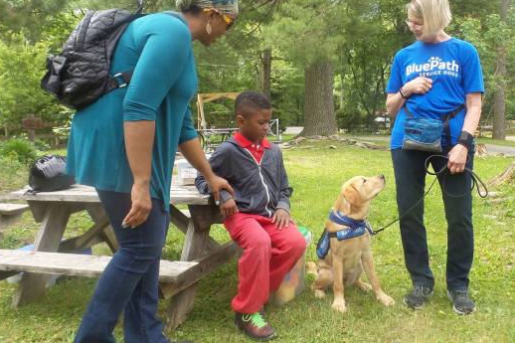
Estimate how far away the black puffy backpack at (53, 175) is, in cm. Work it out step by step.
Edge pixels: (28, 181), (74, 181)
True size ≈ 31.0 cm
Size in pixels = 74 − 28 = 46 px
Focal length ≈ 440 px
Distance = focal length × true size ÷ size in pixels = 440 × 31.0 ÷ 46 = 296.5 cm
